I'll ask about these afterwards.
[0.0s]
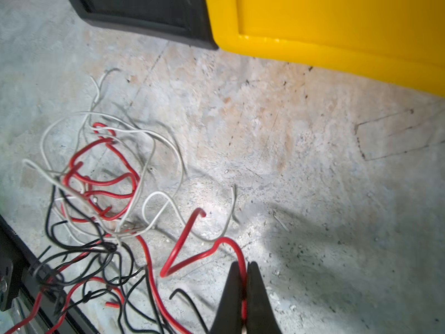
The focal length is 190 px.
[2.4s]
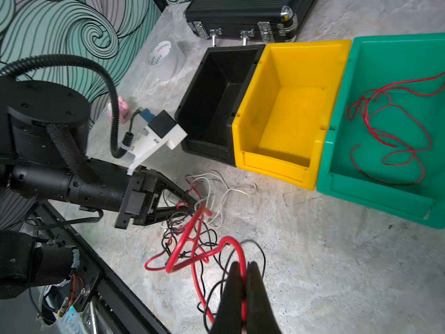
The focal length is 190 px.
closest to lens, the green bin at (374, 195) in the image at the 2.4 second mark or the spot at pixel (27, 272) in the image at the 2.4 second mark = green bin at (374, 195) in the image at the 2.4 second mark
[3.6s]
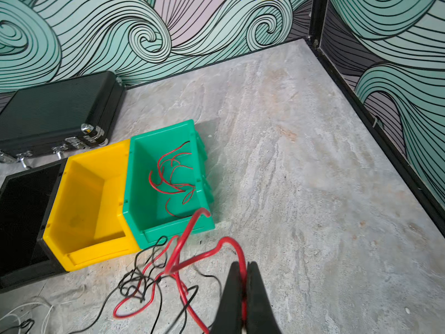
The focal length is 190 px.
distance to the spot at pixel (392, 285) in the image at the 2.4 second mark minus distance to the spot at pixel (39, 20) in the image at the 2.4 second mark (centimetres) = -35.3
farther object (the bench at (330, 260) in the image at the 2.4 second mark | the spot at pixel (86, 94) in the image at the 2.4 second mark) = spot at pixel (86, 94) in the image at the 2.4 second mark
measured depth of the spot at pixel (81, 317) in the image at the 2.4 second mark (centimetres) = 37.0
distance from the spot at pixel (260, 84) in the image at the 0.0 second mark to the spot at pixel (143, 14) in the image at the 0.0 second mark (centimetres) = 7.8
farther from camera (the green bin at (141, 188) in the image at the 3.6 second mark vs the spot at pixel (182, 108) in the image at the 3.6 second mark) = spot at pixel (182, 108) in the image at the 3.6 second mark
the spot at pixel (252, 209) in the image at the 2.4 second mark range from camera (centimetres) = 28.7
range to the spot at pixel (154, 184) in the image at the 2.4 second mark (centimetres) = 24.7
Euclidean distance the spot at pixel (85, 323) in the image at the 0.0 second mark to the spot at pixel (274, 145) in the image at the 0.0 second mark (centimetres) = 24.0
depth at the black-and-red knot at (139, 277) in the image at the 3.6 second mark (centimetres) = 32.0
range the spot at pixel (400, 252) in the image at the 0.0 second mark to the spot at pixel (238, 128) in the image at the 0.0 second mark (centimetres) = 10.6
